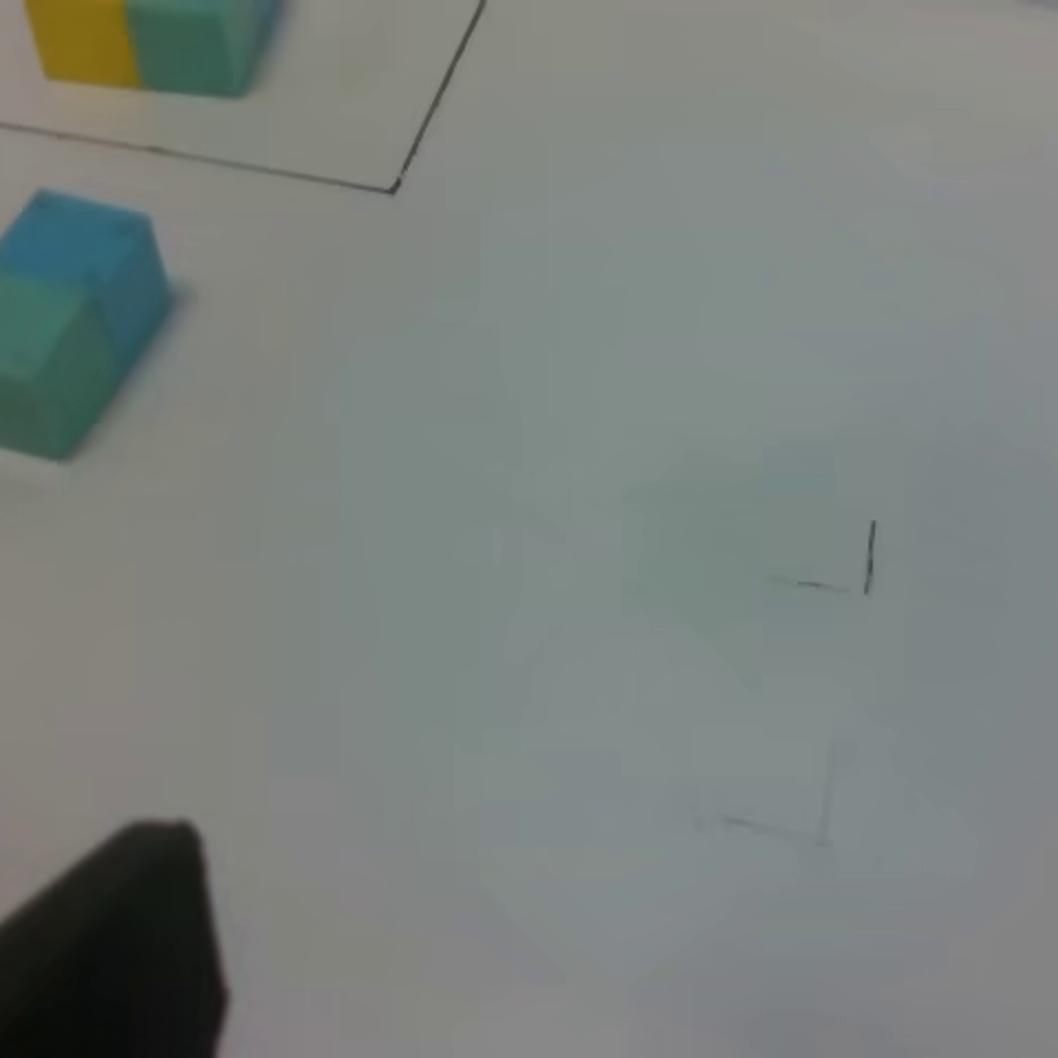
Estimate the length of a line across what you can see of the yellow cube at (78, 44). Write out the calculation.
True size ≈ 3.9 cm
Endpoints: (36, 44), (133, 44)
Apparent size = 133 - 36 = 97 px
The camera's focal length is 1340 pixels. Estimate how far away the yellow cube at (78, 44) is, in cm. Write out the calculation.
Depth = focal length × true size / apparent size = 1340 × 3.9 / 97 = 53.9 cm
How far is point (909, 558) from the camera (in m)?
0.441
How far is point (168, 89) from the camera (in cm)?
55.2
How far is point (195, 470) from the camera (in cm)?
43.7
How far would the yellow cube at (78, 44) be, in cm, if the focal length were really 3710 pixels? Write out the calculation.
Depth = focal length × true size / apparent size = 3710 × 3.9 / 97 = 149.2 cm
